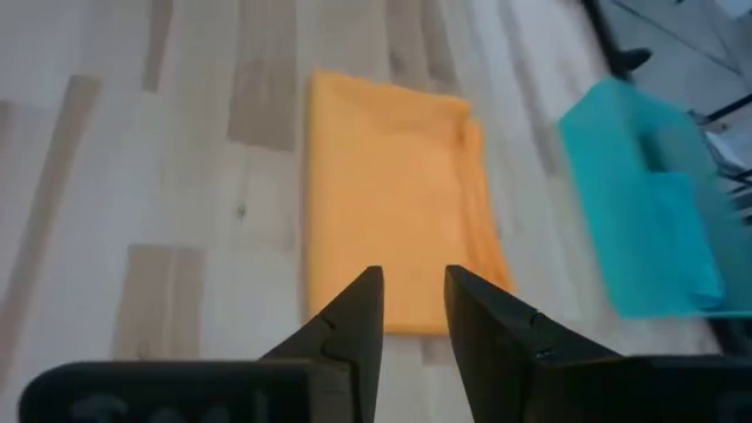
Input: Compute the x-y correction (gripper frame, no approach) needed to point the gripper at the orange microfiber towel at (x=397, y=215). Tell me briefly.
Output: Go 0.005 m to the right and 0.047 m down.
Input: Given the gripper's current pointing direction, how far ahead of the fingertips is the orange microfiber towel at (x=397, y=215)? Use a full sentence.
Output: In the pointing direction, the distance still to close between the jaws and the orange microfiber towel at (x=397, y=215) is 0.172 m.
